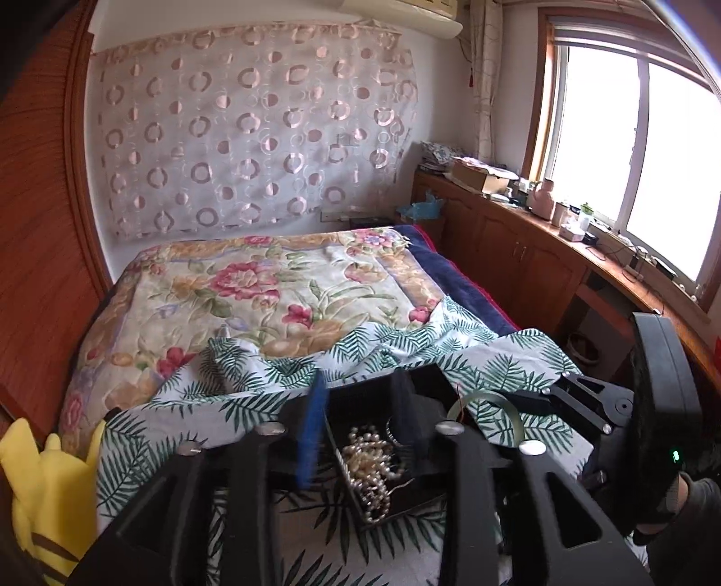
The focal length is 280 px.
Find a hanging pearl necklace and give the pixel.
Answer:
(371,468)

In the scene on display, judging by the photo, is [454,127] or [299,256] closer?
[299,256]

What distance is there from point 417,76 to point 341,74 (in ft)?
1.95

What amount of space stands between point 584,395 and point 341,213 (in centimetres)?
203.2

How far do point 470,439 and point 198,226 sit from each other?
2054mm

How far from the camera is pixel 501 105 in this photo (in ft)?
4.73

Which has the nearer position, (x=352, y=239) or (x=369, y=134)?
(x=352, y=239)

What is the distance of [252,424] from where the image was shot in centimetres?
25.8

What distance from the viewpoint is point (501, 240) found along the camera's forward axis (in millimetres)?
1418

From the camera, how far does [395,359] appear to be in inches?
25.40

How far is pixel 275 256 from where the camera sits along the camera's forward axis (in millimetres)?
1129

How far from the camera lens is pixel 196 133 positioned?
127.2 centimetres

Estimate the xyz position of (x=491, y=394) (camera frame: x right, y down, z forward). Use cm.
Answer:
(10.0, 6.7, 18.7)

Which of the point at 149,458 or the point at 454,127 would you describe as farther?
the point at 454,127

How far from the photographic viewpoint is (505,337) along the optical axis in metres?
0.40

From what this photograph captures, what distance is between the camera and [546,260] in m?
1.16

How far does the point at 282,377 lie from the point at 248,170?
155.3 centimetres

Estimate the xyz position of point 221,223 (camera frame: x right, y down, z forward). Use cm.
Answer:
(-97.7, -58.4, 171.3)
